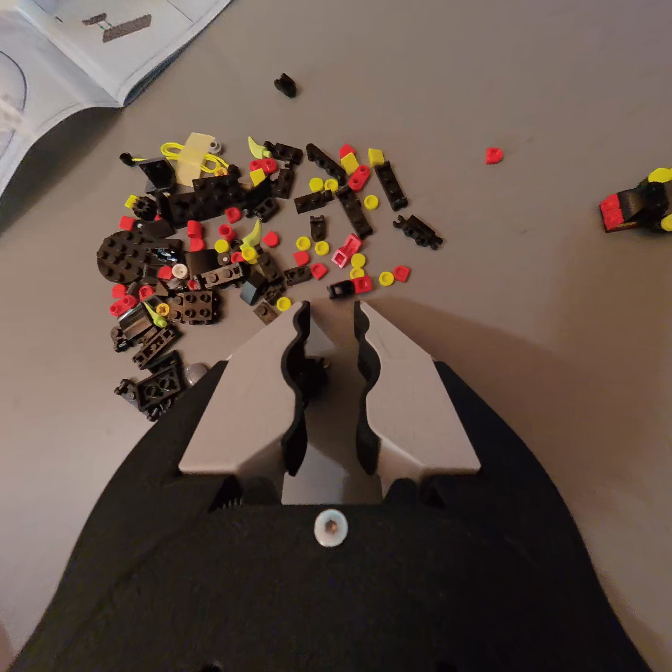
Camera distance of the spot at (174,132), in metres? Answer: 0.175 metres
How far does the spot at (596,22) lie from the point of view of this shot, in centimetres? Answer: 16.4 centimetres
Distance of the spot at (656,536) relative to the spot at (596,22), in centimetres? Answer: 27.7 centimetres
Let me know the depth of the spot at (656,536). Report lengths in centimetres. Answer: 13.2 centimetres
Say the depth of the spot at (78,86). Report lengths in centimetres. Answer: 17.0 centimetres
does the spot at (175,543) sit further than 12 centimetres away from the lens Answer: no
